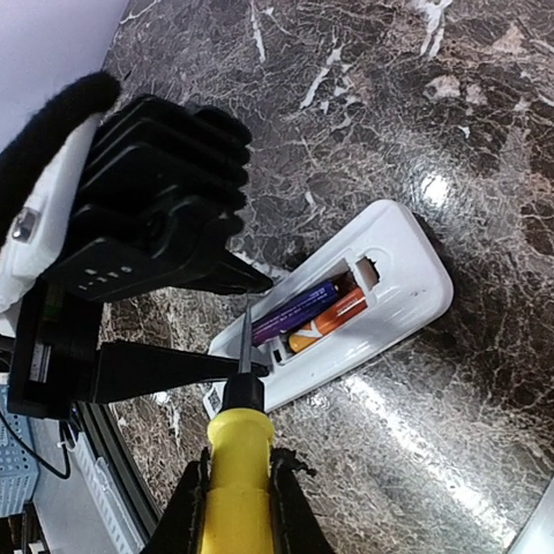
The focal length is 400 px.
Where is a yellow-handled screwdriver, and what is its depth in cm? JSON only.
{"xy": [241, 432], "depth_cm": 9.9}
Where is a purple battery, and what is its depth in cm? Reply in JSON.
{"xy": [306, 306], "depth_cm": 15.6}
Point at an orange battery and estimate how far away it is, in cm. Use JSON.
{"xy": [352, 305], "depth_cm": 14.3}
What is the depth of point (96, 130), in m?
0.07
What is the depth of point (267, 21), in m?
0.22
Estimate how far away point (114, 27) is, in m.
0.47
